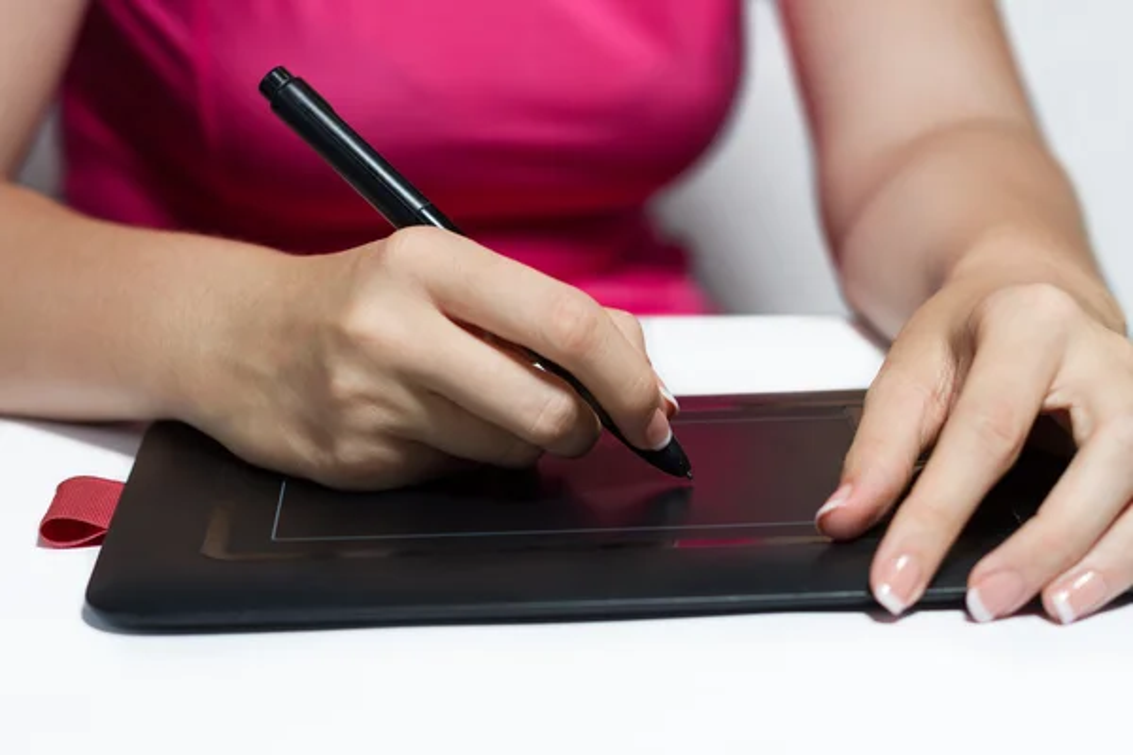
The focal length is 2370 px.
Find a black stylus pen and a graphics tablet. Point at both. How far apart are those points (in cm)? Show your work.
Black stylus pen: pixel (410, 214), depth ~ 62.0 cm
Graphics tablet: pixel (518, 529), depth ~ 58.2 cm
Offset in the image plane ~ 8.5 cm
Depth offset = 62.0 - 58.2 = 3.8 cm
Total distance = sqrt(offset in the image plane**2 + depth offset**2) = sqrt(8.5**2 + 3.8**2) = 9.3 cm
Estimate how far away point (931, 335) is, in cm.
63.4
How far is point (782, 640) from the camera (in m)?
0.551
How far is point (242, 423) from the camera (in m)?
0.626
